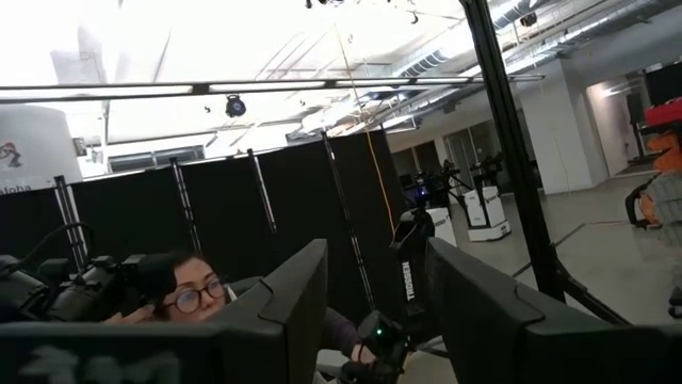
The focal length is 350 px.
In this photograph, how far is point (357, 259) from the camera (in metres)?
2.67

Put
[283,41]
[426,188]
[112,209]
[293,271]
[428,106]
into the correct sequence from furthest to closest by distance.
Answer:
1. [428,106]
2. [426,188]
3. [283,41]
4. [112,209]
5. [293,271]

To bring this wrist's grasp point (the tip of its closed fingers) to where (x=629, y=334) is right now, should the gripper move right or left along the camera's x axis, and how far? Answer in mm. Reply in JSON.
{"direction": "right", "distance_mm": 22}

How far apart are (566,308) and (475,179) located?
5.59 m

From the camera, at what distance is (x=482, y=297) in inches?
2.74

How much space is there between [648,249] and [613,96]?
294.0 cm

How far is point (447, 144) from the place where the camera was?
5215 millimetres

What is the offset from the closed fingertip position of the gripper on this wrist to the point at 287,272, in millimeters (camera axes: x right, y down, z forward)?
(-23, -1, -31)

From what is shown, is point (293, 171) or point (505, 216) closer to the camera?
point (293, 171)

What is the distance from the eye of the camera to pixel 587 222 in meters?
4.57

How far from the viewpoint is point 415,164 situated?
5.07 meters

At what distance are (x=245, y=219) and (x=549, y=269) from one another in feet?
6.36

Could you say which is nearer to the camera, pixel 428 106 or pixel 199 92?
pixel 199 92

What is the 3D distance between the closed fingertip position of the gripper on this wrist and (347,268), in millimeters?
2593

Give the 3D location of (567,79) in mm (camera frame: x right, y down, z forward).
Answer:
(3535, -1794, 5315)

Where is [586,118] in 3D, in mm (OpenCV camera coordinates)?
(3850, -1179, 5333)

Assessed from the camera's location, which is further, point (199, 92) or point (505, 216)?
point (505, 216)

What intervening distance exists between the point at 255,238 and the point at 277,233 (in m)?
0.16

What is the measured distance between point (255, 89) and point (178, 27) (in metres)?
0.82

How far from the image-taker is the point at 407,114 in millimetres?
5104

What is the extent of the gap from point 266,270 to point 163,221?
727 millimetres

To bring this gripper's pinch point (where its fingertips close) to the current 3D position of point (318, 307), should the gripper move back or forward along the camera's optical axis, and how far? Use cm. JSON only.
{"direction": "back", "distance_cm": 2.3}

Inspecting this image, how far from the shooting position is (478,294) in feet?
0.23

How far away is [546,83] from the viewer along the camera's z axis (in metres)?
5.51

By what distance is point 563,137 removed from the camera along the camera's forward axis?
5452 millimetres

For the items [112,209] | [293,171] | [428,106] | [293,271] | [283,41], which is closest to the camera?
[293,271]

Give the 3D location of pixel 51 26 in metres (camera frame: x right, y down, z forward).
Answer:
(-2.123, -1.225, 2.474)
